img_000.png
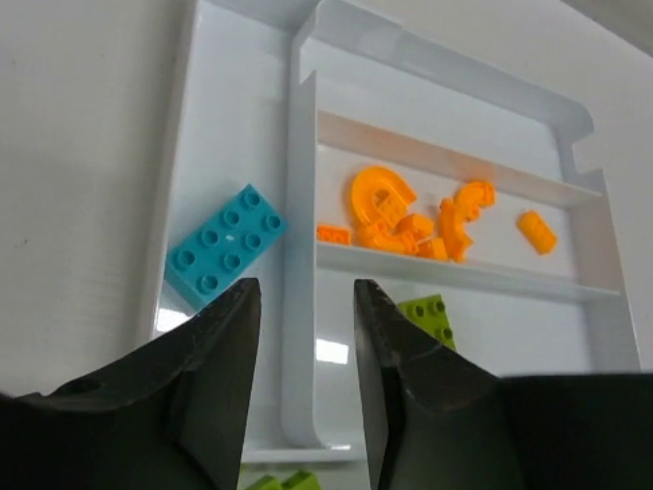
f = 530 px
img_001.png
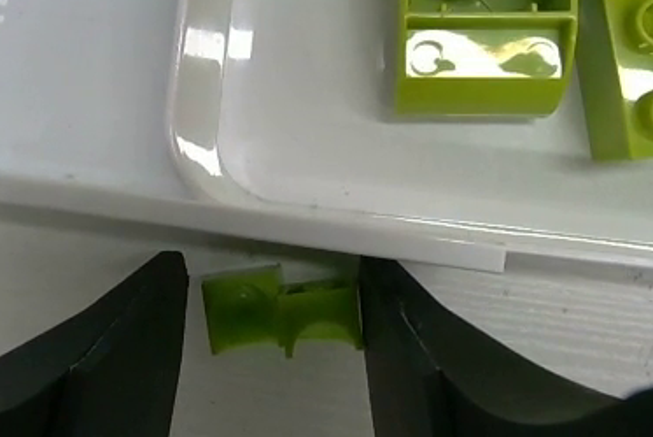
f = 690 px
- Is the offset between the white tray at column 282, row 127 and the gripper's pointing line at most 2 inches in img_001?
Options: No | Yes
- Yes
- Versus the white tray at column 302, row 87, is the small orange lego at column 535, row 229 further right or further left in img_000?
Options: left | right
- right
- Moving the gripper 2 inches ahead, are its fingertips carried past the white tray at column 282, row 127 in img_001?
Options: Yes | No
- Yes
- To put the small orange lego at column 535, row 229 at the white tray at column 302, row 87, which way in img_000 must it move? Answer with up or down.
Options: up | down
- up
